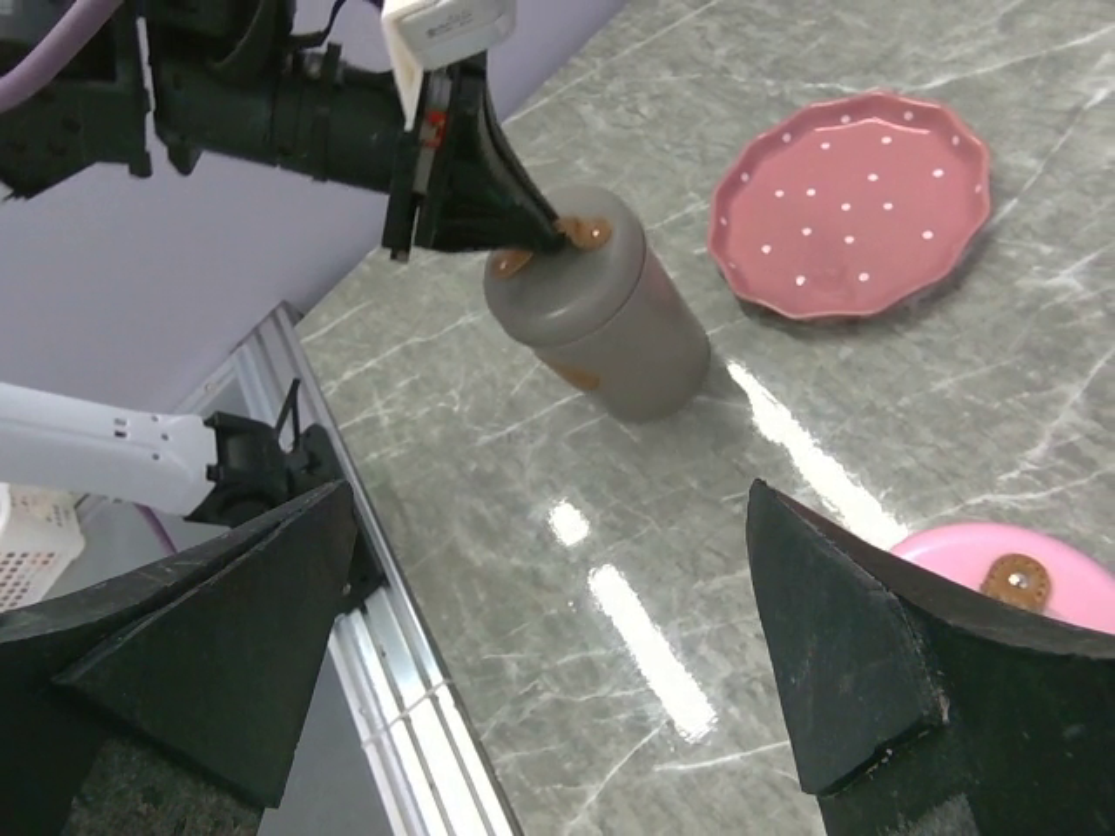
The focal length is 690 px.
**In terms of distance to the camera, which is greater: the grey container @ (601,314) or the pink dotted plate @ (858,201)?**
The pink dotted plate.

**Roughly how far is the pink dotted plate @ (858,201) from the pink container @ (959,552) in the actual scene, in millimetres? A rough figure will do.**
331 mm.

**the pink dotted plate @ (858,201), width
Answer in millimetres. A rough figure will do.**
194 mm.

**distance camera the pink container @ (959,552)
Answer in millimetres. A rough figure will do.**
263 mm.

